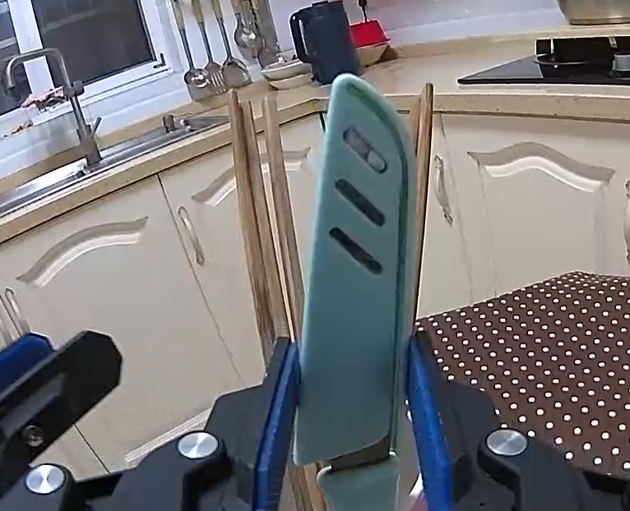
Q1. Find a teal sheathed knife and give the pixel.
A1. (358, 273)

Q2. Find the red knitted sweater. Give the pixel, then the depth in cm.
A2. I don't see a red knitted sweater.

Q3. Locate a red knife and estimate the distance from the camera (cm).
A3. The camera can't see the red knife from here.

